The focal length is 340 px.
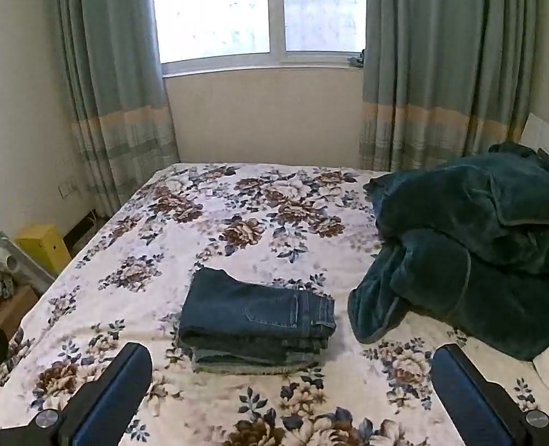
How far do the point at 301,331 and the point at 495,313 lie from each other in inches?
23.13

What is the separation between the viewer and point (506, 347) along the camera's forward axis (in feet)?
2.509

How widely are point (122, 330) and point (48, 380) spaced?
0.340m

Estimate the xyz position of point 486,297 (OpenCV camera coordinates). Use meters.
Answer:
(0.624, 0.211, 0.799)

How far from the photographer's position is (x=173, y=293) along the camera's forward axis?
45.24 inches

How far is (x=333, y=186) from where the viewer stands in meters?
1.680

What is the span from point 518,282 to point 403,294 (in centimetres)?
37.8

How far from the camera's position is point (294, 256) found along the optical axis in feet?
4.203

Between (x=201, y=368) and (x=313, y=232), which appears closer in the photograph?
(x=201, y=368)

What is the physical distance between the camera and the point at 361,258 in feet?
4.128

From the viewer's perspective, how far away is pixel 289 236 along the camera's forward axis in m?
1.385

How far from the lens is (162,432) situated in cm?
72.2

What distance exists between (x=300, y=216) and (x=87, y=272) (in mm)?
1002

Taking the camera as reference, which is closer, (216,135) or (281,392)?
(281,392)

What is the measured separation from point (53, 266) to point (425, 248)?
1909mm

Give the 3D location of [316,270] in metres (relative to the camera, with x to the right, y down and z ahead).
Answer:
(0.159, 0.179, 1.214)

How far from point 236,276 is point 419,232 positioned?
671mm

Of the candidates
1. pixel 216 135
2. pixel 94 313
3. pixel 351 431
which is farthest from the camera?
pixel 216 135

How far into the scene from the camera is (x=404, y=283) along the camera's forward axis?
89.8cm

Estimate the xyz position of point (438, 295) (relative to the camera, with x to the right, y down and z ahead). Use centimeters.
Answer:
(47.8, 20.6, 85.4)

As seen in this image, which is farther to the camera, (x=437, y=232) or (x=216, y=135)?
(x=216, y=135)

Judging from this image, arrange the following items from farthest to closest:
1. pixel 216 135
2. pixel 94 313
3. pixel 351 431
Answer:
pixel 216 135 → pixel 94 313 → pixel 351 431

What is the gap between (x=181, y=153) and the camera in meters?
2.104
